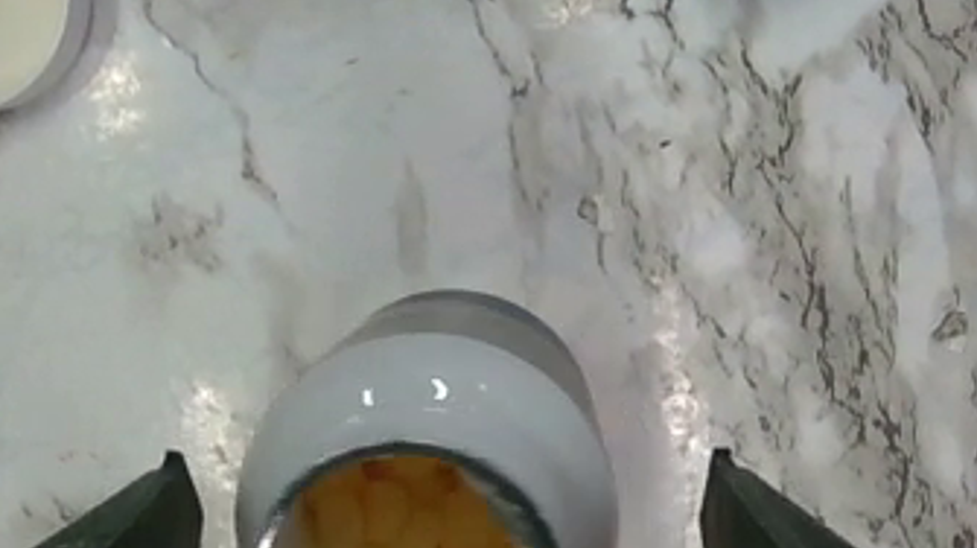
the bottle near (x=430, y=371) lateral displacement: Left by 0.2 cm
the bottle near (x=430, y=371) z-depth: 14.4 cm
